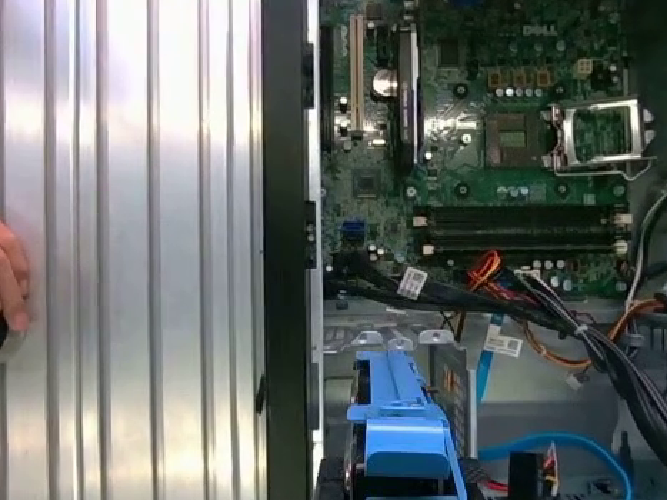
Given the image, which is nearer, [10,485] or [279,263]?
[279,263]

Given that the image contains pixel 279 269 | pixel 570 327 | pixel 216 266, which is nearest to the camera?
pixel 279 269

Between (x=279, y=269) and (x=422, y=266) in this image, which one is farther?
(x=422, y=266)

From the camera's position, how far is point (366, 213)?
421 millimetres

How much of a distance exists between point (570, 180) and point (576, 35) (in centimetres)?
11.1

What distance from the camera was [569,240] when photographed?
407 mm

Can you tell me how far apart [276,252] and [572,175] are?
25.6cm

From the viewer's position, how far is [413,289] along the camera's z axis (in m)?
0.344

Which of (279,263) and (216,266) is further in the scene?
(216,266)

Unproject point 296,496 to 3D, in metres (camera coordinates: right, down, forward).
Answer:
(-0.017, 0.113, 0.258)

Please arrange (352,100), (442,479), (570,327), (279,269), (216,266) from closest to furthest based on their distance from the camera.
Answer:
(442,479), (279,269), (570,327), (352,100), (216,266)

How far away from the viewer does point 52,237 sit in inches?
17.51

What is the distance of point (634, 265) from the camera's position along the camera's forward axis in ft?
1.360

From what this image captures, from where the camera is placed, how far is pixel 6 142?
0.447 metres

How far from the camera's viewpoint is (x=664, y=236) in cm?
42.2

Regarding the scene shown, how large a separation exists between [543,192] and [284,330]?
0.822 ft

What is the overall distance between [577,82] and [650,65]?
1.96 inches

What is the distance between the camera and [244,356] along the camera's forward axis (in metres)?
0.436

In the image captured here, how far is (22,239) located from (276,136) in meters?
0.283

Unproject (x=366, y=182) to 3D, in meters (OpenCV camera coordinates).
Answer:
(0.025, -0.050, 0.421)

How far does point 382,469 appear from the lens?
11.5 cm

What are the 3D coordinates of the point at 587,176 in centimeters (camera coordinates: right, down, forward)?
(19.1, -5.5, 41.7)

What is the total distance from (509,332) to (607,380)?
0.372ft
